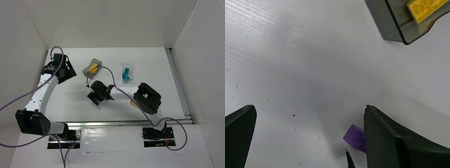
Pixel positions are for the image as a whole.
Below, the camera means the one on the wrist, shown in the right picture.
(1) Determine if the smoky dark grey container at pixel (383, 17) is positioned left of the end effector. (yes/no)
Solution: No.
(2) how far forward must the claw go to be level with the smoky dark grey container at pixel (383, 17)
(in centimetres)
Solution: 17.5
